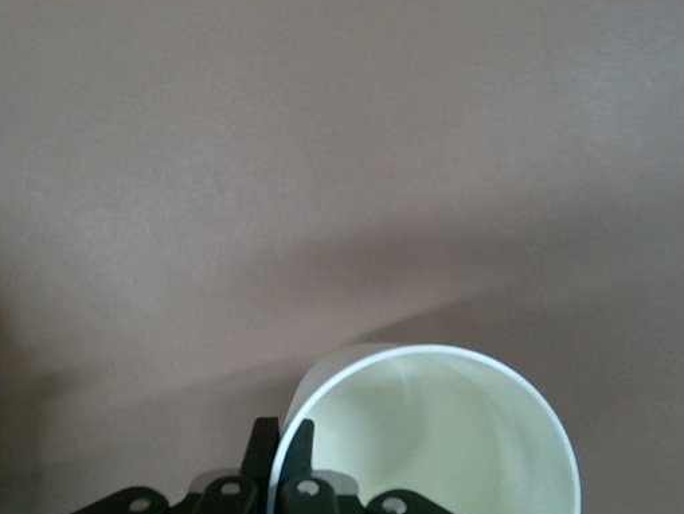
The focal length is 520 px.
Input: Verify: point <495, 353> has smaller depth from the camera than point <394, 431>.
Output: nope
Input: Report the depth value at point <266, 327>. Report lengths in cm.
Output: 24.5 centimeters
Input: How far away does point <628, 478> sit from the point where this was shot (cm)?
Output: 25.5 centimeters
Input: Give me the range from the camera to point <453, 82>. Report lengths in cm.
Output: 24.8 centimeters
